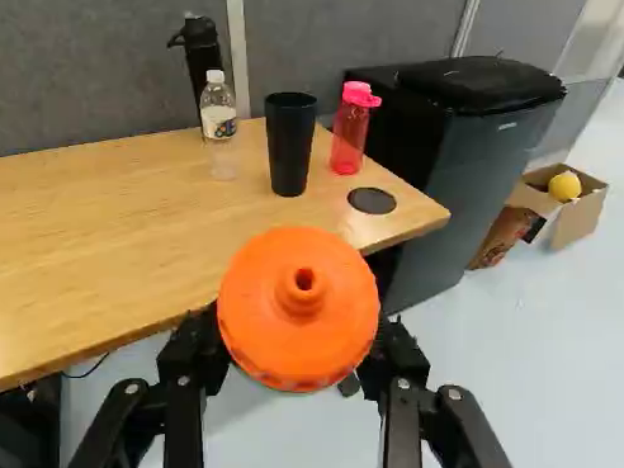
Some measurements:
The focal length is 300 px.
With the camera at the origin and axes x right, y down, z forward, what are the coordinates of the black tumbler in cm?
0.0, -17.7, 49.8
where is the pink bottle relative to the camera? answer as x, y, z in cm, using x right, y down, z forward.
11.3, -23.4, 57.5
